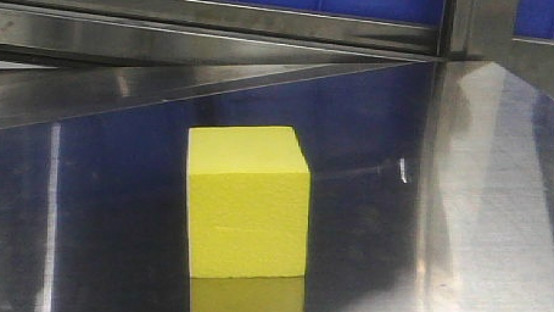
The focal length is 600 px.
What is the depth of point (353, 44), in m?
0.71
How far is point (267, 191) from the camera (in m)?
0.29
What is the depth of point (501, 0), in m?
0.64
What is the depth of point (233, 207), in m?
0.29
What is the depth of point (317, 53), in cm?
69.9
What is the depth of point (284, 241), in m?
0.30
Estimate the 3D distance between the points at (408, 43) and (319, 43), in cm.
10.6
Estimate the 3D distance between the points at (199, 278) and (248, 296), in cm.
2.8
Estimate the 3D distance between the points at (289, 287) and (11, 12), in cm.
50.5
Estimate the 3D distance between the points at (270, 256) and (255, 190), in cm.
3.8
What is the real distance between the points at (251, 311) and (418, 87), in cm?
54.3
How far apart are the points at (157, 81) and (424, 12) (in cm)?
33.8
